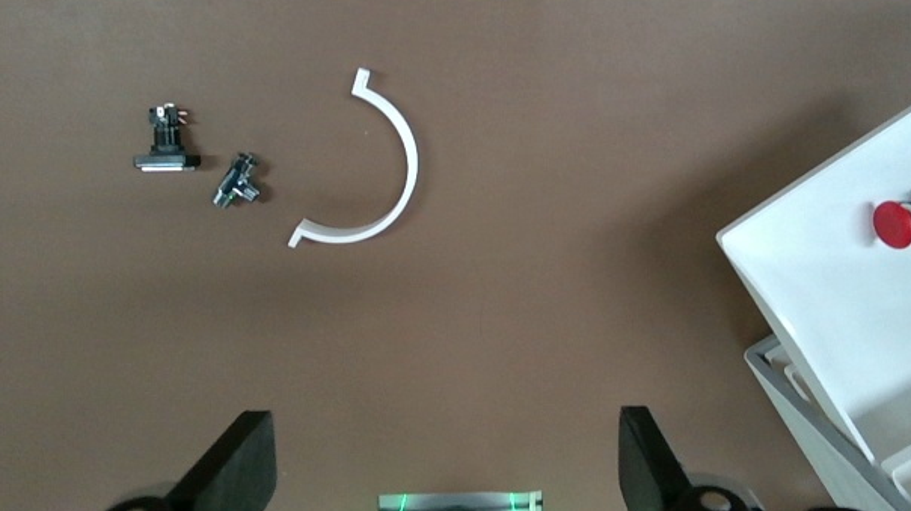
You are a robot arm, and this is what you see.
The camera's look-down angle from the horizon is 71 deg.
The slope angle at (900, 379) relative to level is 22 deg.
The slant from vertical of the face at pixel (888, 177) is 85 deg.
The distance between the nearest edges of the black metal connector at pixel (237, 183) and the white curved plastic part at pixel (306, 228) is 4.7 cm.
